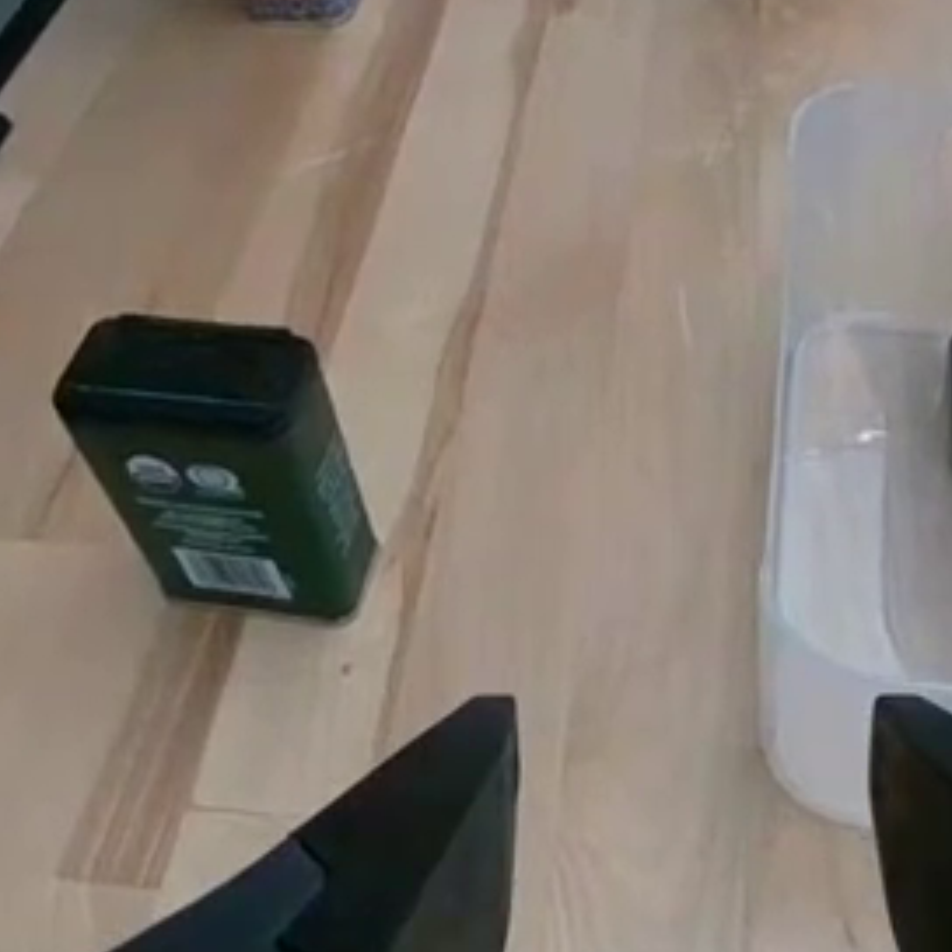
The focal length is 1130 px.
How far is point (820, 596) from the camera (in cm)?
31.3
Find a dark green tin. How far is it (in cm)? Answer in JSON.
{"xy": [197, 400], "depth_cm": 25.3}
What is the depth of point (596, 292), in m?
0.392
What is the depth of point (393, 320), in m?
0.387
